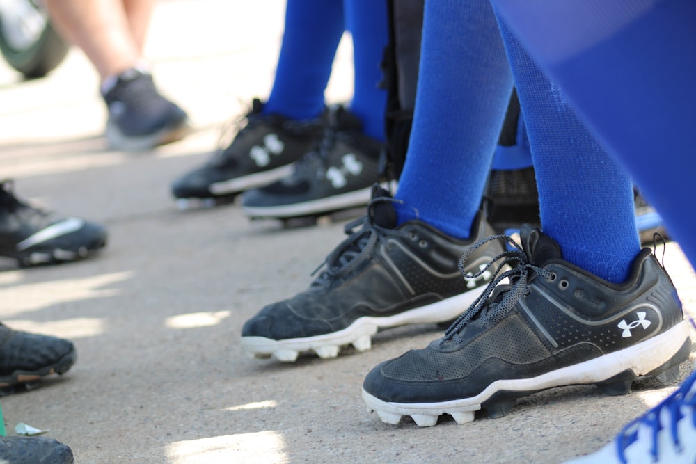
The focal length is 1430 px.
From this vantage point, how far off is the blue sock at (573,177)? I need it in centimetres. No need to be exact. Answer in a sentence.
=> The blue sock at (573,177) has a depth from the camera of 115 centimetres.
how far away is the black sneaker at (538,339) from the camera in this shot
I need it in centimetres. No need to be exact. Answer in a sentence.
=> The black sneaker at (538,339) has a depth from the camera of 116 centimetres.
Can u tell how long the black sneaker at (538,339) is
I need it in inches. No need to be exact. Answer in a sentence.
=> Tip to tip, the black sneaker at (538,339) measures about 11 inches.
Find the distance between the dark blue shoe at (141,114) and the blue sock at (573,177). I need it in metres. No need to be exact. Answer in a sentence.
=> The direct distance between the dark blue shoe at (141,114) and the blue sock at (573,177) works out to 1.83 metres.
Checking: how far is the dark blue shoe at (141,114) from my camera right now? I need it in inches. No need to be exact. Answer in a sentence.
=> The dark blue shoe at (141,114) lies at roughly 113 inches from the camera.
